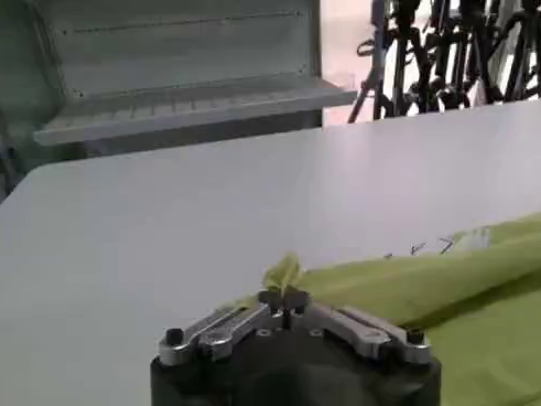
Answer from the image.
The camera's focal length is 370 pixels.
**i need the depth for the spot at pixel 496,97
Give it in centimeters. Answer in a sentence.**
Relative to the camera, the spot at pixel 496,97 sits at a depth of 154.4 centimeters.

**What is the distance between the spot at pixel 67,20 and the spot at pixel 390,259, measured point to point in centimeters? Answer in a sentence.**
The spot at pixel 67,20 and the spot at pixel 390,259 sit about 128.4 centimeters from each other.

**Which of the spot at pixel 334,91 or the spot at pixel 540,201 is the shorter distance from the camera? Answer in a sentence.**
Of the spot at pixel 334,91 and the spot at pixel 540,201, the shallower in depth is the spot at pixel 540,201.

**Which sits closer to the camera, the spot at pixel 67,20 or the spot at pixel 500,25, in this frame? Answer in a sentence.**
Of the spot at pixel 67,20 and the spot at pixel 500,25, the lower depth value goes to the spot at pixel 67,20.

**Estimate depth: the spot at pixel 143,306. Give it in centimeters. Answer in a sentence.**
Relative to the camera, the spot at pixel 143,306 sits at a depth of 25.9 centimeters.

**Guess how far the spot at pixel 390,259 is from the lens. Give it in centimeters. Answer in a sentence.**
The photo places the spot at pixel 390,259 at a depth of 26.5 centimeters.

